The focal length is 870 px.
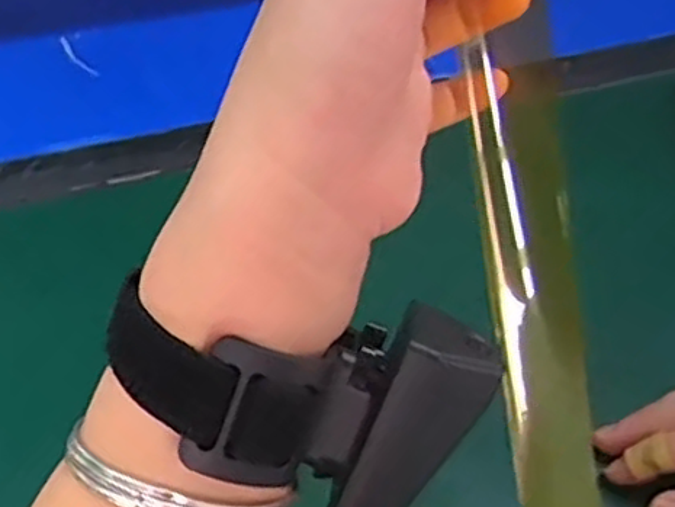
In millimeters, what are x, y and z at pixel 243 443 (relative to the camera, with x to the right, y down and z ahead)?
(-24, 47, 217)

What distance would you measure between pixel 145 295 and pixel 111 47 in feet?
1.40

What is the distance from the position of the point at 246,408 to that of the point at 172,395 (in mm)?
19

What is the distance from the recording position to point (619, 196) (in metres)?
0.64

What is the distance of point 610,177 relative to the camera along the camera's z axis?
2.091ft

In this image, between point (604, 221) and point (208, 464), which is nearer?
point (208, 464)

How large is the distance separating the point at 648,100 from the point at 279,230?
501mm

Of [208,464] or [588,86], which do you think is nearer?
[208,464]

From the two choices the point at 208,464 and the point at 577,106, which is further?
the point at 577,106

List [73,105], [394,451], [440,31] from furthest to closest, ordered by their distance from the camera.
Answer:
[73,105] → [440,31] → [394,451]

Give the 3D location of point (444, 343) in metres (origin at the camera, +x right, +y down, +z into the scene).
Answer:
(0.029, 0.024, 0.242)

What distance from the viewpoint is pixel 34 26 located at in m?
0.60

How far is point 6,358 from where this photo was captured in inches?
16.16

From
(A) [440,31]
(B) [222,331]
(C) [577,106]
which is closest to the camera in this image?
(B) [222,331]

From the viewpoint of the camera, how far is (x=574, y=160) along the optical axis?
2.101ft

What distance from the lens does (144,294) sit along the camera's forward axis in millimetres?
219

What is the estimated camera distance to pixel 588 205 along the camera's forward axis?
0.66m

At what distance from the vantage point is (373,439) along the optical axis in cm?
24.6

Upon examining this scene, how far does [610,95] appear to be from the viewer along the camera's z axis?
643 millimetres

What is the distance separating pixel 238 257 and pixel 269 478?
0.06 metres

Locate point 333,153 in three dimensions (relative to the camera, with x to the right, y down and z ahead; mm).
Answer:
(-1, -23, 203)

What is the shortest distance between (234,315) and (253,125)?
0.153 ft

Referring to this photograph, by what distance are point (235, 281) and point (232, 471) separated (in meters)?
0.05
